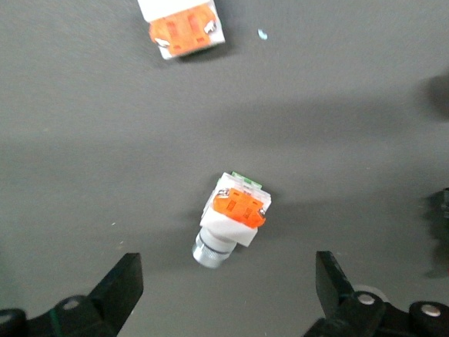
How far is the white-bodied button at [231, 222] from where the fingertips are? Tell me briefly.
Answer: Something like 0.039 metres.
